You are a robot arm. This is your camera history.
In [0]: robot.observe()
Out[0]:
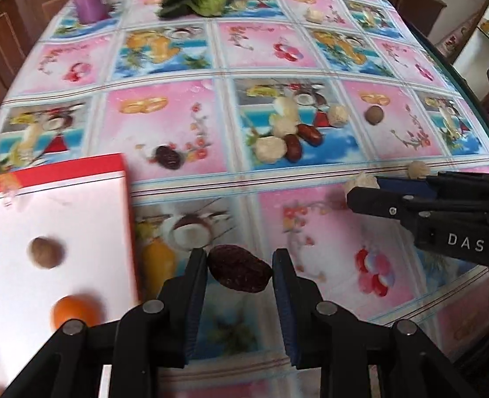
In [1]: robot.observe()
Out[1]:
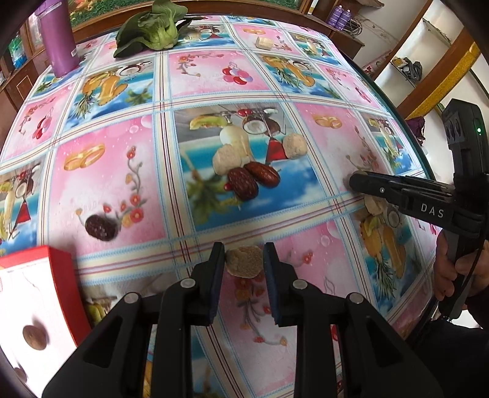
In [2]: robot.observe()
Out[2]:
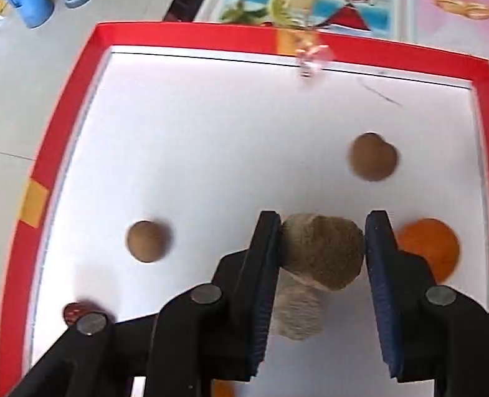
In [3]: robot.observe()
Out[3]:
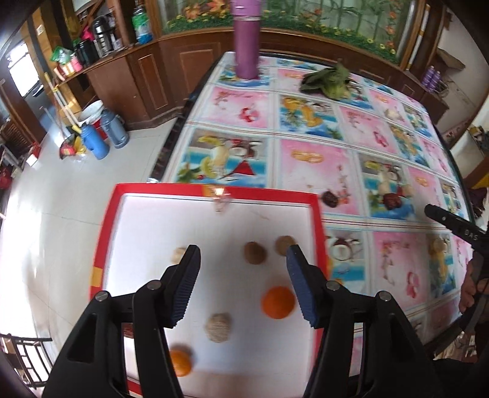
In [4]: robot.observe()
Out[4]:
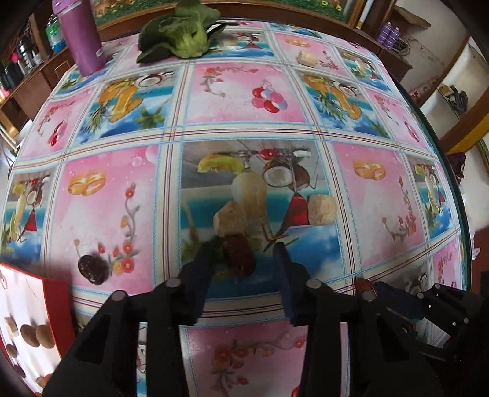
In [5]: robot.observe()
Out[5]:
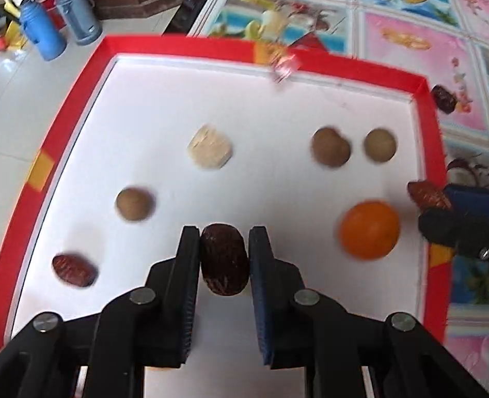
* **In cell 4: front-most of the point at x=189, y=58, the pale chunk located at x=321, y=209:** pale chunk located at x=321, y=209
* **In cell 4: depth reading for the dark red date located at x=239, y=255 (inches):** 5.0
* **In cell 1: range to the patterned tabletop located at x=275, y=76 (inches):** 9.0
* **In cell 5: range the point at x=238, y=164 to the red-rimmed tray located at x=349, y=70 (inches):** 4.3
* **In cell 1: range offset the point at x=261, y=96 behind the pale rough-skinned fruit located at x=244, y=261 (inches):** 3.3
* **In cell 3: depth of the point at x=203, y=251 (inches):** 8.0
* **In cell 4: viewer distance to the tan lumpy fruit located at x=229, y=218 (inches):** 5.4
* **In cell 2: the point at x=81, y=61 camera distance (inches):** 8.7
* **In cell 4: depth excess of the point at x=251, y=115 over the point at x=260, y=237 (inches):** 1.6
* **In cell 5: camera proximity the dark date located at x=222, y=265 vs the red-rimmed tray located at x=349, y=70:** dark date
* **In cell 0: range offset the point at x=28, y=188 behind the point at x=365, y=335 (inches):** 4.8
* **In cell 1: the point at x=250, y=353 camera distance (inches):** 4.2
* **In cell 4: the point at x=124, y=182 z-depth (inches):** 5.4
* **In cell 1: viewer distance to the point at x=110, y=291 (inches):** 4.0
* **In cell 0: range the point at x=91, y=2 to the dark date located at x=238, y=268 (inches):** 19.1
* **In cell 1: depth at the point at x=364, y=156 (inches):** 8.3
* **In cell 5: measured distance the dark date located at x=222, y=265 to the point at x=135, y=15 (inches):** 65.3
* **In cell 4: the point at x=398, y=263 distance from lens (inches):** 5.3
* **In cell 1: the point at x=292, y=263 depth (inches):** 5.5
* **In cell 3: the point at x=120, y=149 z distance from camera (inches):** 50.7
